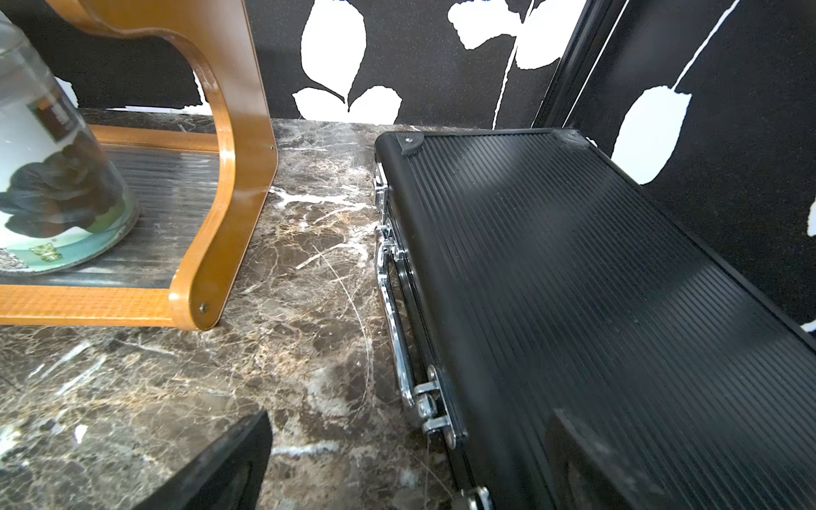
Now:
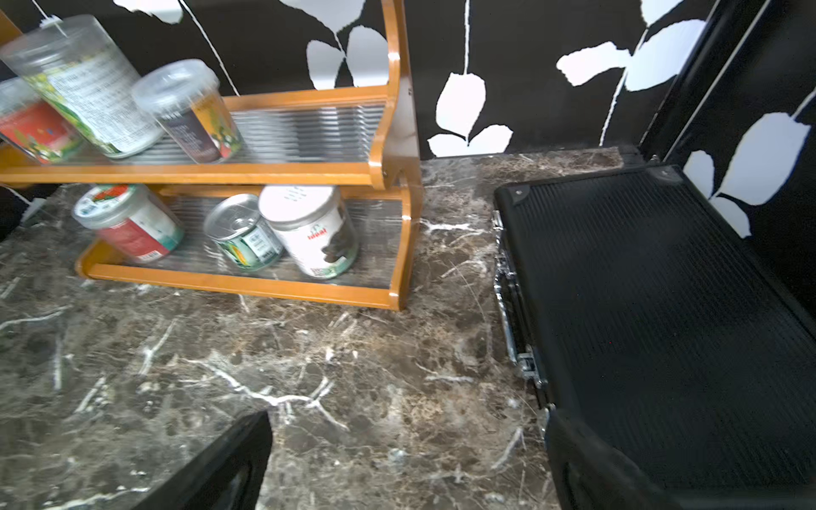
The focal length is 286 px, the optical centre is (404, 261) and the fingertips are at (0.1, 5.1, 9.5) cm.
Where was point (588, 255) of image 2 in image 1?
[504, 219]
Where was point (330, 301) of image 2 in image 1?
[40, 320]
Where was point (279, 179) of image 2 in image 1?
out of view
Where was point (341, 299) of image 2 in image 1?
[67, 315]
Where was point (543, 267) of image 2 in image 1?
[447, 235]
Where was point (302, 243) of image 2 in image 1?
out of view
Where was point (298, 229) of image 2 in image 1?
out of view
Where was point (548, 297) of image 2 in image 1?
[456, 279]
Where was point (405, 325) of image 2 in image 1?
[215, 356]
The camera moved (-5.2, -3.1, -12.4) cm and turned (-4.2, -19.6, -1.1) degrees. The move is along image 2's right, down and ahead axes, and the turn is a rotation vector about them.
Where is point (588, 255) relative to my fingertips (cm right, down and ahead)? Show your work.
In image 1: (504, 219)
Lens distortion: small
With the camera's turn undone = (504, 219) rotated by (4.2, 19.6, 1.1) degrees = (639, 189)
Shift in y = 189 - 255 = -66 px
Pixels from centre = 189 - 261 = -72 px
Depth = (focal length × move down - pixels from centre × move ahead) / shift = (286 × (-3.1) - (-72) × (-12.4)) / (-66) = (-886.6 - 892.8) / (-66) = -1779.4 / (-66) = 27.0 cm
Right of the camera = (x - centre x) × depth / focal length = (588 - 404) × 27.0 / 286 = 17.4 cm
Down from the camera = (y - centre y) × depth / focal length = (255 - 261) × 27.0 / 286 = -0.6 cm
Offset = (right, down, depth) - fingertips = (17.4, -0.6, 27.0) - (0.1, 5.1, 9.5) = (17.3, -5.7, 17.5) cm
If I closed now, would that point be between the fingertips? no
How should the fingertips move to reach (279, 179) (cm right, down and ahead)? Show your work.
In image 1: out of view, so can't triangulate
Estimated depth ≈ 25.9 cm
Right of the camera ≈ -11.3 cm
Down from the camera ≈ -7.0 cm
Offset = (right, down, depth) - fingertips = (-11.3, -7.0, 25.9) - (0.1, 5.1, 9.5) = (-11.4, -12.1, 16.4) cm
If I closed now, would that point be between the fingertips? no
